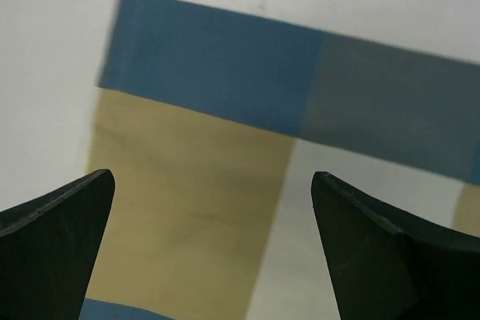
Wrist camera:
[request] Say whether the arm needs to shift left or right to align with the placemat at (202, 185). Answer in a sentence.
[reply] To reach the placemat at (202, 185), the hand has to go left.
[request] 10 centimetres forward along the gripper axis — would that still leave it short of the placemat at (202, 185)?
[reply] No.
